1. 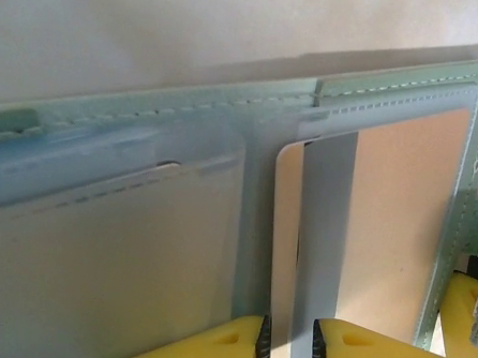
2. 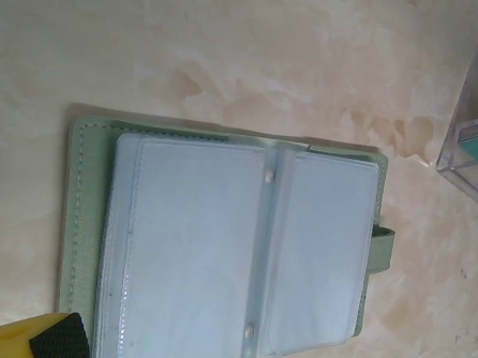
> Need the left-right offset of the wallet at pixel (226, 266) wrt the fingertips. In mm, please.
Approximately 27 mm left.
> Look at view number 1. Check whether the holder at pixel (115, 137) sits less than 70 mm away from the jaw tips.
Yes.
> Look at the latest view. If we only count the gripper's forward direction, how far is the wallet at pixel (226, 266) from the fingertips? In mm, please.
73 mm or so.
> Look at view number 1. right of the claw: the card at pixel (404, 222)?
Yes.
